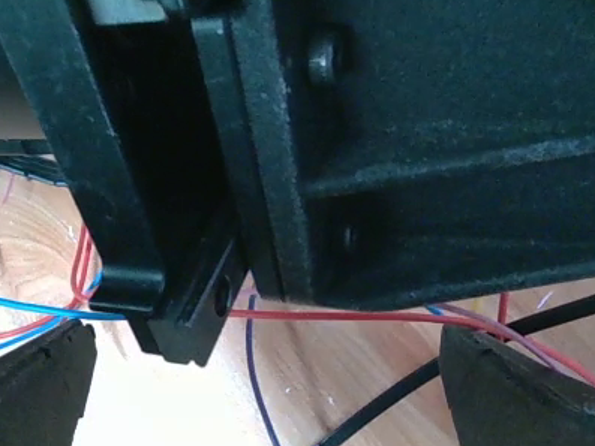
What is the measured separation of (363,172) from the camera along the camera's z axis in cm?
8.1

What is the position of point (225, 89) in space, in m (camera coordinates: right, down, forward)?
(-0.009, -0.016, 0.071)

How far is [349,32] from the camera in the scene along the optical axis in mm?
76

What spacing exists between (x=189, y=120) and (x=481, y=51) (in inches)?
1.51

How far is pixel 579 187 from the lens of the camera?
0.086m

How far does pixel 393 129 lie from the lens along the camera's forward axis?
0.084m

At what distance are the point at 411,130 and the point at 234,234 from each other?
0.029 meters

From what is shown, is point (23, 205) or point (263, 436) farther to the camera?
point (23, 205)

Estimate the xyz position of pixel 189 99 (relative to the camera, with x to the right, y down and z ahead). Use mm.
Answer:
(-14, -16, 78)

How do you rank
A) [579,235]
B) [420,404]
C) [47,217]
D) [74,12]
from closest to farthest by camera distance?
1. [74,12]
2. [579,235]
3. [420,404]
4. [47,217]

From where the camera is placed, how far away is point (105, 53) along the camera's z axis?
6.3cm

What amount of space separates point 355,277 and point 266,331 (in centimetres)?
10.4

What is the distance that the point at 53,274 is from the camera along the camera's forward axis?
212mm

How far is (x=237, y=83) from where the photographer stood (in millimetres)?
71

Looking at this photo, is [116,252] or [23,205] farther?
[23,205]

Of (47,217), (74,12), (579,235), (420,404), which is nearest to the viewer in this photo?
(74,12)

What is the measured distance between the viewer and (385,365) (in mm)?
183

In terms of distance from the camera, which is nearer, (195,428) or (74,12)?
(74,12)

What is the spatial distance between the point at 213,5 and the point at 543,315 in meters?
0.150

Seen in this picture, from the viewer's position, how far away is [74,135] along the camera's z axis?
67 millimetres

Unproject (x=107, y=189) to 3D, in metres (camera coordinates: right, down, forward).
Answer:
(-0.023, -0.004, 0.071)

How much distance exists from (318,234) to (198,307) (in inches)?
0.83
